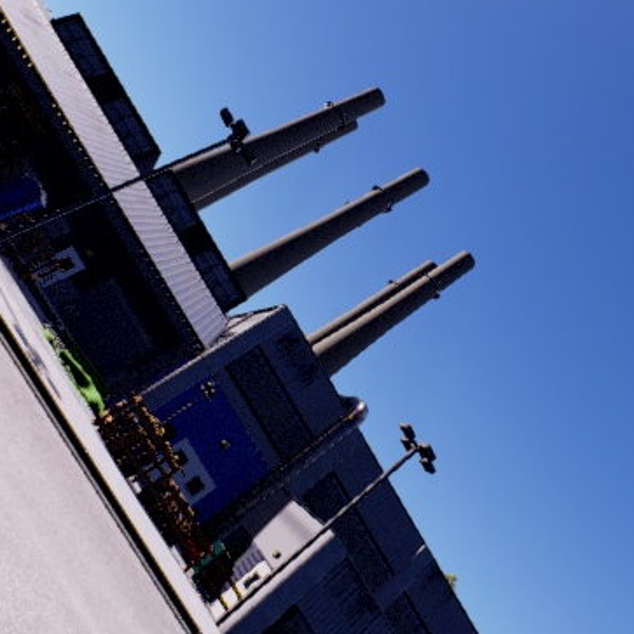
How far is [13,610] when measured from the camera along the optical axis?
7.25 metres

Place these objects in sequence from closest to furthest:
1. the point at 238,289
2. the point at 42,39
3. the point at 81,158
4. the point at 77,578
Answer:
the point at 77,578, the point at 42,39, the point at 81,158, the point at 238,289

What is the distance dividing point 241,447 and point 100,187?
717 inches

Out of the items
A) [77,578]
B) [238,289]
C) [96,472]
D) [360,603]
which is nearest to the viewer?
[77,578]

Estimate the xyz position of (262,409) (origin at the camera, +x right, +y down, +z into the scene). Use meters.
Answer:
(-2.64, 4.63, 31.44)

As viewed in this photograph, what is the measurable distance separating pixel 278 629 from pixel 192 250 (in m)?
24.9

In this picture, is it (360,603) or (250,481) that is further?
(250,481)

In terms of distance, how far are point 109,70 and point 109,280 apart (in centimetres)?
1516

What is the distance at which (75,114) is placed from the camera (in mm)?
31376

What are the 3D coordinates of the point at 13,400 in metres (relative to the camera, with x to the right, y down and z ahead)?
(-6.34, 1.62, 13.41)

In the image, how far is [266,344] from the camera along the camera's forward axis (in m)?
31.4

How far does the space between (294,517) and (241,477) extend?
4.32 metres

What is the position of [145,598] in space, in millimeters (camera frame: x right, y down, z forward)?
(-3794, 6327, 14836)

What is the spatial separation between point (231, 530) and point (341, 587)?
27.3 ft

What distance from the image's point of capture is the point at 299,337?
32012 mm

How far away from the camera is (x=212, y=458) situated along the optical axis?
30.5 metres

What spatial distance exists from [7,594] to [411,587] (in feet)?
99.2

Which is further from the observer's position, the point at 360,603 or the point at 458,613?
the point at 458,613

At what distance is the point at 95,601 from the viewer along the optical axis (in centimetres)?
1058

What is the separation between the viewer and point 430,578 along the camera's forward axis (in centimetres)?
3403

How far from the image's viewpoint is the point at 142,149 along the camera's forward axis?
3979cm

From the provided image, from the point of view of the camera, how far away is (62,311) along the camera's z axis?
1399 inches

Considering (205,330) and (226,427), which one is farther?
(205,330)
